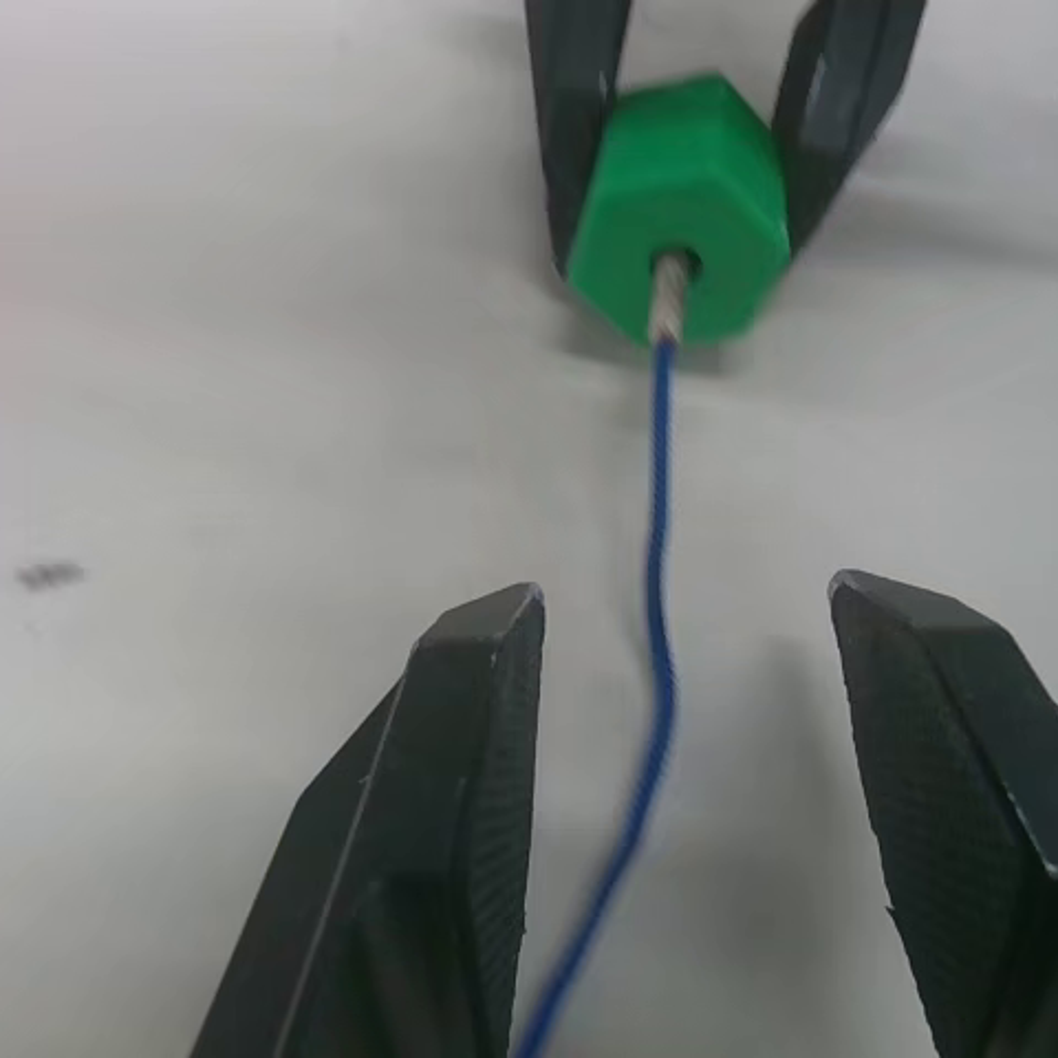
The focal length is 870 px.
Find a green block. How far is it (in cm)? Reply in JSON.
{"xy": [688, 177], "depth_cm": 11.8}
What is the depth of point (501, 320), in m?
0.150
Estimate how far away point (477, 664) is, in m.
0.072
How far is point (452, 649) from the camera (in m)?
0.074
